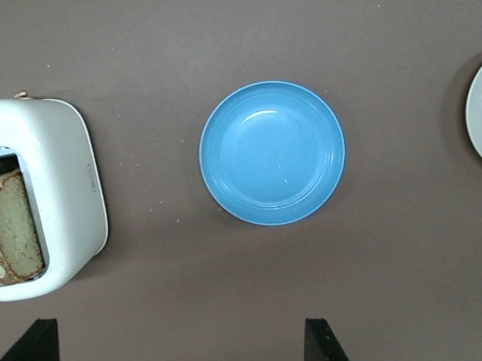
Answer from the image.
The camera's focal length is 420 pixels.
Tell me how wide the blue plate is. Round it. Looks like 20cm.
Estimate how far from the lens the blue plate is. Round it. It's about 59cm away.
